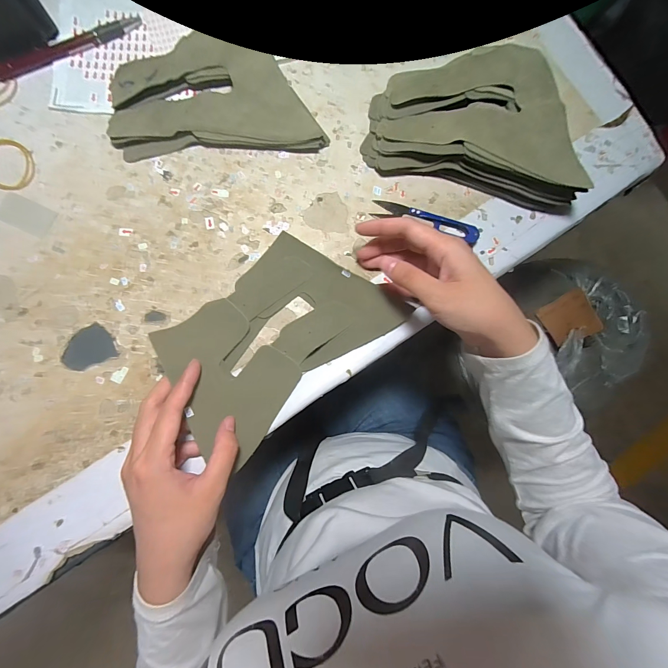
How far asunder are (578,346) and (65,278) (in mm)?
665

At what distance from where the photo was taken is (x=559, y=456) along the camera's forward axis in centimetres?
26.8

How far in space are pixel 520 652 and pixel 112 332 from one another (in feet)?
1.095

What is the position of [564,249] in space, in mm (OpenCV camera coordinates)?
(1129, -412, 1607)

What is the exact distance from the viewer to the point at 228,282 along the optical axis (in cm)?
29.9

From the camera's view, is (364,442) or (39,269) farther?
(364,442)

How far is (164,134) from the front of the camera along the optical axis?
298 millimetres

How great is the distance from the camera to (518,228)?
0.329 meters

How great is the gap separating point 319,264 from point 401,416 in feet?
0.876

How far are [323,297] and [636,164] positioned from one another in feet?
1.215

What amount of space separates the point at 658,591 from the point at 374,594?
13.8cm

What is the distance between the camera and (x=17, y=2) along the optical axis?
27.2 cm

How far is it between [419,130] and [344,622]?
37.0 cm

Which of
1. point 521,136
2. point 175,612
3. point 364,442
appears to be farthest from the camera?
point 364,442

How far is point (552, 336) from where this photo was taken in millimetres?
578

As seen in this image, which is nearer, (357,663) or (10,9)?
(357,663)

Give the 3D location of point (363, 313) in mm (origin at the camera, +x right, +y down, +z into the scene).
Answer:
(27, -19, 296)

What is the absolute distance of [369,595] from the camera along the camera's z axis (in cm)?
17.6

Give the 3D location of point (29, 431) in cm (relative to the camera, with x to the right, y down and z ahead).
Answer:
(-24.8, 7.9, 26.7)

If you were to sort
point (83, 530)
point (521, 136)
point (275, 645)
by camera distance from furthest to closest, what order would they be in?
point (521, 136) → point (83, 530) → point (275, 645)

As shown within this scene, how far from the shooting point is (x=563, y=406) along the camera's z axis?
258mm

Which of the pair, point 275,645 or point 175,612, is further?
point 175,612

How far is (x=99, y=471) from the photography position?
0.881ft
